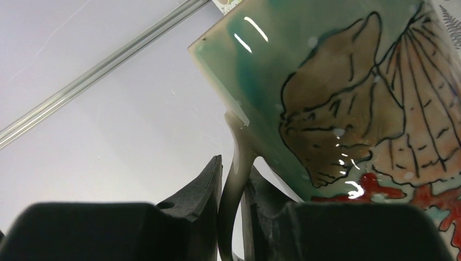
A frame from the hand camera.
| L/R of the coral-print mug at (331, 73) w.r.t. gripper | Right. |
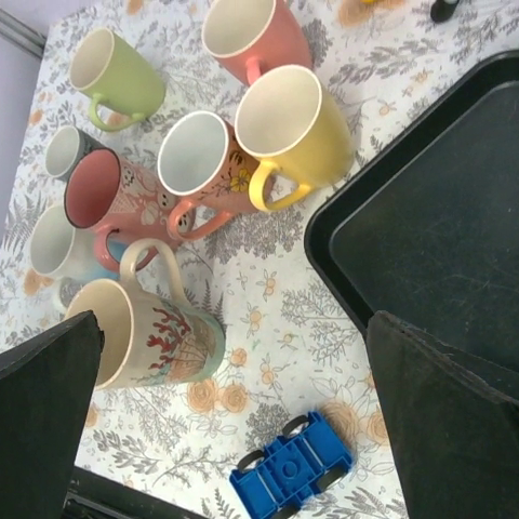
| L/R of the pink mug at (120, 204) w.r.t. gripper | Left. |
